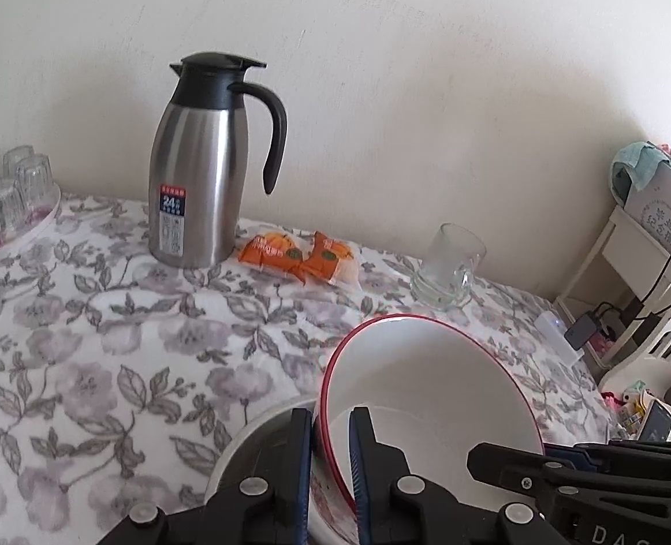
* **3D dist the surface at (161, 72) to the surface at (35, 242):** 12.8 inches
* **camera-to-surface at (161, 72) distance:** 17.7 inches
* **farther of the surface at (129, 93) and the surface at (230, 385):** the surface at (129, 93)
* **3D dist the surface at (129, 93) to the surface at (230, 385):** 19.4 inches
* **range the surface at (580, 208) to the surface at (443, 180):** 13.3 inches
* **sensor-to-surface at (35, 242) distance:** 15.6 inches
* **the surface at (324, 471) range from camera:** 4.0 inches
